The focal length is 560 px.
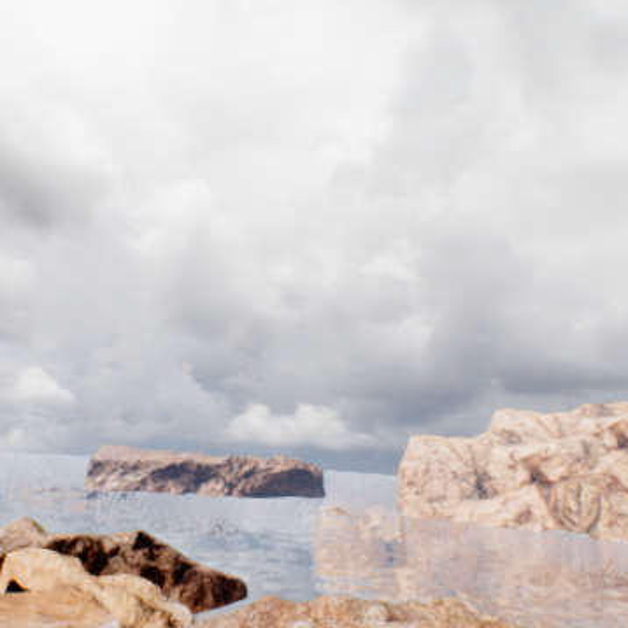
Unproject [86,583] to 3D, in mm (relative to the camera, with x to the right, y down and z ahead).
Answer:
(-20741, 24745, 47130)

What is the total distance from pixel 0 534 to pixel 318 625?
41.2 meters

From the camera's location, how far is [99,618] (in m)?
39.0

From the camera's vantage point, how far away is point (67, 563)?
48.3 m

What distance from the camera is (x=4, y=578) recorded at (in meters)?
49.9

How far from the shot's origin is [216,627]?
147 ft

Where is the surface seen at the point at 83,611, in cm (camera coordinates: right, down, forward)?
(-1775, 2300, 3966)

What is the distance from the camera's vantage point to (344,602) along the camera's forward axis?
51.3m

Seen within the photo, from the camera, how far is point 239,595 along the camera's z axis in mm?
76963

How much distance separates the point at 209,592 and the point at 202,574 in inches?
92.2

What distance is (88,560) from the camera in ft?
199

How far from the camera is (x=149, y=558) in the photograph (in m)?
67.7

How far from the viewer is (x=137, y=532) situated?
68.4 meters

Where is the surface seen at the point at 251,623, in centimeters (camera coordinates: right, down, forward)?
(-557, 2583, 4510)
